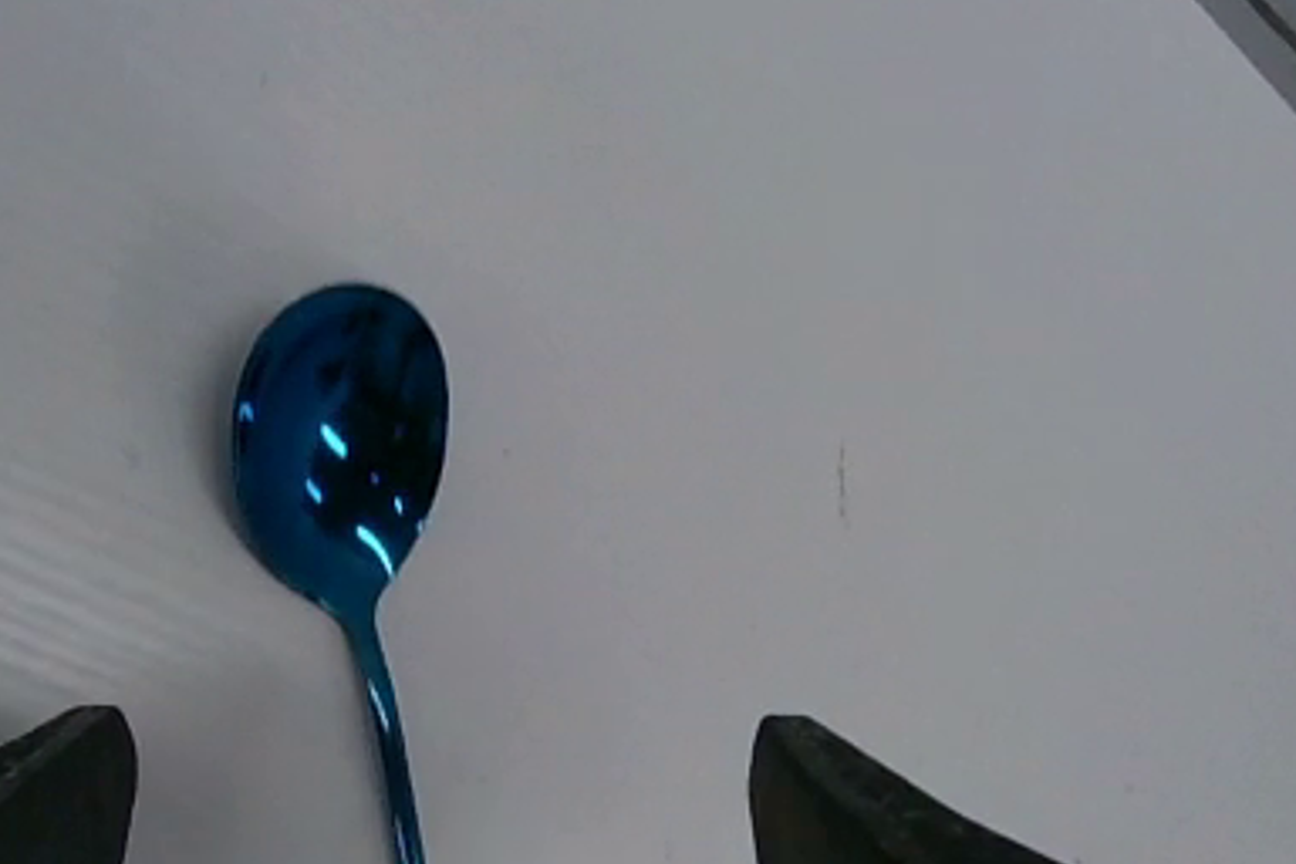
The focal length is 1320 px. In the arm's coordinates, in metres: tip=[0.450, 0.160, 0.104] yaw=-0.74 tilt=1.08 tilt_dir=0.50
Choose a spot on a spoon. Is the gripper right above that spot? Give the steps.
Spoon: at (339, 437)
Going straight down, the gripper lands at: (203, 735)
Gap right in the picture ≈ 0.013 m
Gap up in the picture ≈ 0.048 m
Picture right, in the arm's axes = (cos(yaw), sin(yaw)) = (cos(-0.74), sin(-0.74)) = (0.738, -0.674)
Picture up, in the arm's axes = (-sin(yaw), cos(yaw)) = (0.674, 0.738)
Move = gap right × picture right + gap up × picture up = 0.013 × (0.738, -0.674) + 0.048 × (0.674, 0.738) = (0.042, 0.027) m
Goal = tip + move = (0.450, 0.160) + (0.042, 0.027) = (0.492, 0.187) m
Distance to move = √(0.042² + 0.027²) = 0.050 m
Lined up (within 0.02 m)? 0.050 ≥ 0.02, so no
